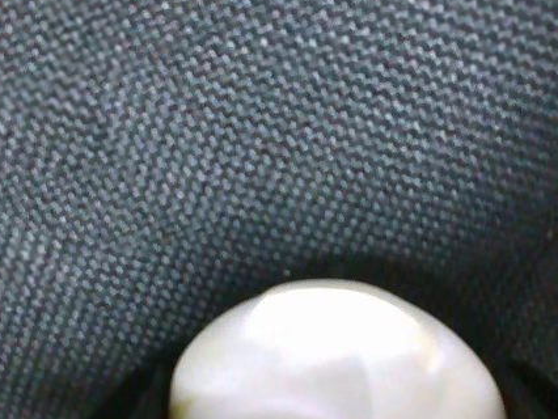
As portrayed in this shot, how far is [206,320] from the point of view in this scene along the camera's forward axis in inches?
4.82

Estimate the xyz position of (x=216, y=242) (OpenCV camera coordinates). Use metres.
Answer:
(-0.009, 0.005, 0.117)

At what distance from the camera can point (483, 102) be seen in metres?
0.110

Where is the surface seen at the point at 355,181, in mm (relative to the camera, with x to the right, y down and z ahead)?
(11, -4, 114)

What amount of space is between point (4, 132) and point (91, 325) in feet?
0.103

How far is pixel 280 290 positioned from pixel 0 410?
53 mm

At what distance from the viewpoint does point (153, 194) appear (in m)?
0.115

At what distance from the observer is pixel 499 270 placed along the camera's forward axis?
0.119 m

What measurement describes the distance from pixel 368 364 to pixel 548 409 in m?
0.024

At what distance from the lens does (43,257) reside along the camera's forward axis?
4.68 inches

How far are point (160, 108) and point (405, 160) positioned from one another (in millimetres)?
35

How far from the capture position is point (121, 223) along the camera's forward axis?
11.7 centimetres

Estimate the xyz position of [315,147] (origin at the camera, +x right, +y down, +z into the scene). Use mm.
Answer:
(5, -9, 113)

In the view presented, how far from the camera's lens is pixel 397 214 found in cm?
11.5

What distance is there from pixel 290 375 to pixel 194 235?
2.6 centimetres

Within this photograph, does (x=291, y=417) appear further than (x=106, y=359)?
No

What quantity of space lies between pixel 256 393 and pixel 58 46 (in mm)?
53

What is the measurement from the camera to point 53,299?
12.1 centimetres

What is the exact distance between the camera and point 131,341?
0.406 feet
